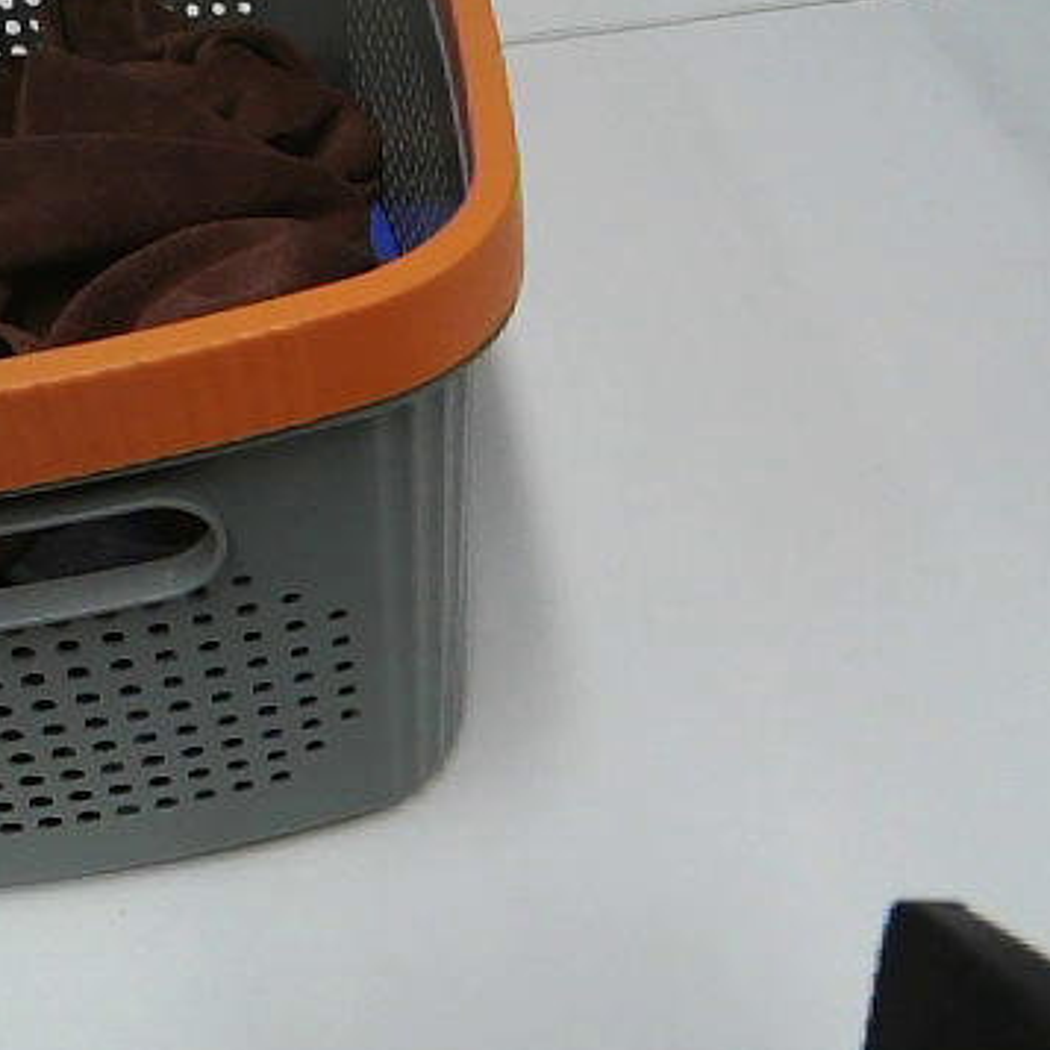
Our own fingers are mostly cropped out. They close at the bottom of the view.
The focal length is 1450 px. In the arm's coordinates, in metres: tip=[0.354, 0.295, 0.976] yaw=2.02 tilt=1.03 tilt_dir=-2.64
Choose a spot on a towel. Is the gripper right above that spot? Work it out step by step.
Towel: pixel (60, 177)
Spot straight below the gripper: below the picture
Gap right in the picture ~ -0.095 m
Gap up in the picture ~ 0.319 m
Picture right, in the arm's axes = (cos(yaw), sin(yaw)) = (cos(2.02), sin(2.02)) = (-0.434, 0.901)
Picture up, in the arm's axes = (-sin(yaw), cos(yaw)) = (-0.901, -0.434)
Move = gap right * picture right + gap up * picture up = -0.095 * (-0.434, 0.901) + 0.319 * (-0.901, -0.434) = (-0.246, -0.224) m
Goal = tip + move = (0.354, 0.295) + (-0.246, -0.224) = (0.108, 0.071) m
Length of the move = sqrt((-0.246)**2 + (-0.224)**2) = 0.333 m
Lined up (within 0.02 m)? 0.333 >= 0.02, so no
